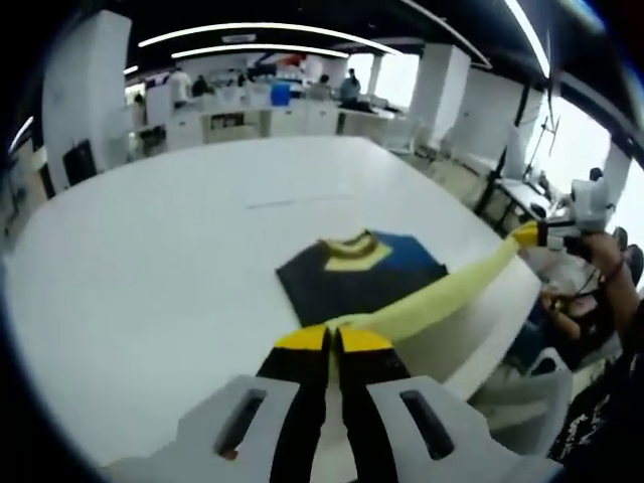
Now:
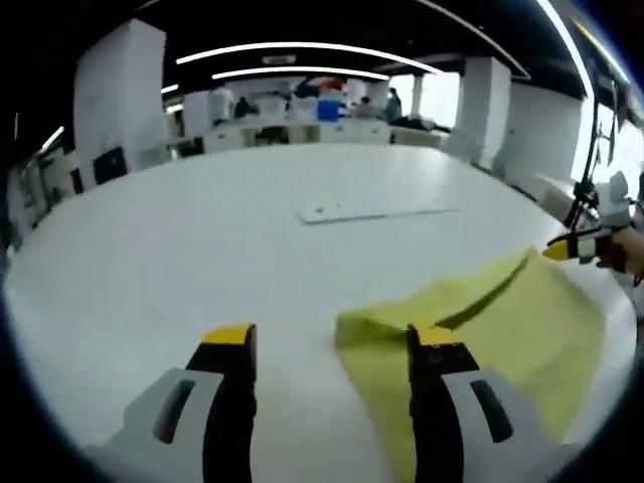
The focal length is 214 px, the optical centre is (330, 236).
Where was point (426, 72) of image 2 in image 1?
[385, 53]
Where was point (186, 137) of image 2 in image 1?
[149, 125]
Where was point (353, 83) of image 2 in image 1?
[312, 59]
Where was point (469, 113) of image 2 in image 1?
[422, 96]
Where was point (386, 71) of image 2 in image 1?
[346, 50]
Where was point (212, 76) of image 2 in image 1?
[172, 56]
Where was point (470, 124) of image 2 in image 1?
[422, 106]
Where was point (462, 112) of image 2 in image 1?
[416, 94]
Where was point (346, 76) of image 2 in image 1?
[305, 53]
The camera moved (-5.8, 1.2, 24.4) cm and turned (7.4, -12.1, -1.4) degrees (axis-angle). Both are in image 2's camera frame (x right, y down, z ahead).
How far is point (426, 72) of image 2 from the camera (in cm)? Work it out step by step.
Same point in image 1: (385, 53)
Lens distortion: too large to triangulate
Depth by eye: about 415.3 cm
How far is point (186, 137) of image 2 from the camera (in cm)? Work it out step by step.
Same point in image 1: (149, 125)
Lens distortion: too large to triangulate
Depth by eye: about 158.1 cm
